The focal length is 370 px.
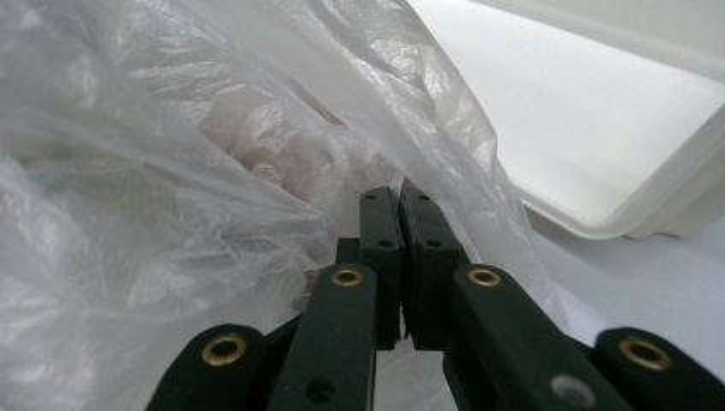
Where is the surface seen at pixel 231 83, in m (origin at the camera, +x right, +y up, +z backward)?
(-0.065, 0.061, -0.185)

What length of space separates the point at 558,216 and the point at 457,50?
166 millimetres

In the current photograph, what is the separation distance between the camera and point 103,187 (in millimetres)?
174

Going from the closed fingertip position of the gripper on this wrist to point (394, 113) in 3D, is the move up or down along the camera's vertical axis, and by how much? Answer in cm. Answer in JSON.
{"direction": "up", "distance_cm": 4.4}

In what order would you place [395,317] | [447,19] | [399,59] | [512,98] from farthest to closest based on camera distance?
[447,19] → [512,98] → [399,59] → [395,317]

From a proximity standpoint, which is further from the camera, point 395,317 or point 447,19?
point 447,19

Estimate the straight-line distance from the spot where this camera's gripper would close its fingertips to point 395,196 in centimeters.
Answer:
1.6

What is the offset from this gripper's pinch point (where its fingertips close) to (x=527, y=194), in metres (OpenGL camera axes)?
(0.058, 0.011, -0.037)

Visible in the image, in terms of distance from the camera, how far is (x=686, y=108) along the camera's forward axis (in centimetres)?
21.4

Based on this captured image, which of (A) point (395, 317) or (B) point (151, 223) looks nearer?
(A) point (395, 317)

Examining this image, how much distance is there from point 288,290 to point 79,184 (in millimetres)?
117

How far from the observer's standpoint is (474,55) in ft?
0.843

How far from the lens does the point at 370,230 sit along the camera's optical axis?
0.090 m

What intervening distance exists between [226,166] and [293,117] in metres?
0.039

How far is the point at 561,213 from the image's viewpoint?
143 mm

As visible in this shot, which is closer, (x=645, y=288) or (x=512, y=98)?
(x=645, y=288)

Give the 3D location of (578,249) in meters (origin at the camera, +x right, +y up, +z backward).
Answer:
(0.096, -0.019, -0.163)

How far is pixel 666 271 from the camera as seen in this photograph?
0.154 meters

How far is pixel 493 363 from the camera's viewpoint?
5.5 cm

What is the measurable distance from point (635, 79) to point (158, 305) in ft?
0.960

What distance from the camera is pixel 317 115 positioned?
16.9 centimetres

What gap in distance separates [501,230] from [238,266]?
0.343ft

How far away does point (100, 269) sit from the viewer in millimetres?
157

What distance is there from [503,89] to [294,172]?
14.7cm

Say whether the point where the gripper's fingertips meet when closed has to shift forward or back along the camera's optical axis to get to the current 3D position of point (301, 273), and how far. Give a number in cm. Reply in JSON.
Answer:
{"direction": "forward", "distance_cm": 3.2}

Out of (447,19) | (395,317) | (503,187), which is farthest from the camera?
(447,19)

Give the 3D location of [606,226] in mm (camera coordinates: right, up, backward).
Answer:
(90, -8, -136)
